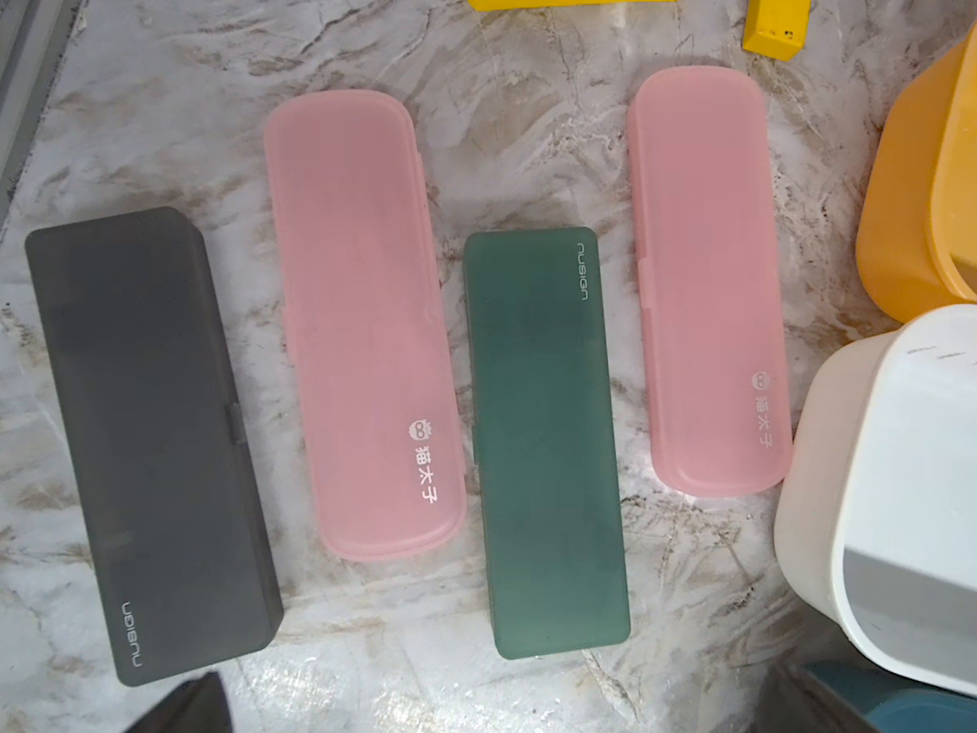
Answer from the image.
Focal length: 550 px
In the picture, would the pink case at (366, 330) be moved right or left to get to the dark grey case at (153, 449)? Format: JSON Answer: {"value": "left"}
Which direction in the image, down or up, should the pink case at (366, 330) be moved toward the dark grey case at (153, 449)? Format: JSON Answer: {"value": "down"}
